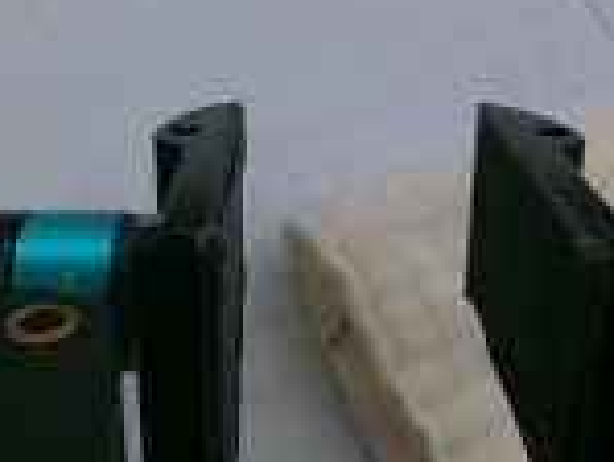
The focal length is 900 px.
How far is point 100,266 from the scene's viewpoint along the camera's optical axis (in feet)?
0.259

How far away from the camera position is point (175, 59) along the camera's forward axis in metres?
0.174

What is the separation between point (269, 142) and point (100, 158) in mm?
32

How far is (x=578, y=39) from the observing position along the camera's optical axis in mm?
197

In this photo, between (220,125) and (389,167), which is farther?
(389,167)

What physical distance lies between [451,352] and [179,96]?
0.225 ft

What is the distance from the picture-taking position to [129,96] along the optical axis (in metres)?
0.168

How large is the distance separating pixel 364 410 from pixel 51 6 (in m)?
0.099

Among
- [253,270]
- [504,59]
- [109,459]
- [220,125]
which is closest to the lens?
[109,459]

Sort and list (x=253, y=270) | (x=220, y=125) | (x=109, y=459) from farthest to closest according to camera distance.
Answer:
(x=253, y=270) > (x=220, y=125) > (x=109, y=459)

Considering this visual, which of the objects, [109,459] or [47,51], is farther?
[47,51]

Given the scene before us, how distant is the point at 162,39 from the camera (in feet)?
0.578

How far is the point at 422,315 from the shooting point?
0.513 feet

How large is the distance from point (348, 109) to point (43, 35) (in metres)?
0.062

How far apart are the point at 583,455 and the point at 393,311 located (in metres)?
0.076

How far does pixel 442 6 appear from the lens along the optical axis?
0.637 feet

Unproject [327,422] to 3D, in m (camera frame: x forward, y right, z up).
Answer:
(0.144, 0.003, -0.030)

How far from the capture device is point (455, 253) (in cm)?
16.3

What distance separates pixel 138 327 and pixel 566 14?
0.155 meters

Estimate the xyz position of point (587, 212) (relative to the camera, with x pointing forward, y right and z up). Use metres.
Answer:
(0.083, 0.025, 0.002)

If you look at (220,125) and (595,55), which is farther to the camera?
(595,55)

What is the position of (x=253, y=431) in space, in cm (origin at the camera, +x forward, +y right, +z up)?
(14.2, -0.8, -3.0)

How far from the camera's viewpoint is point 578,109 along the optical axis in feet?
0.611
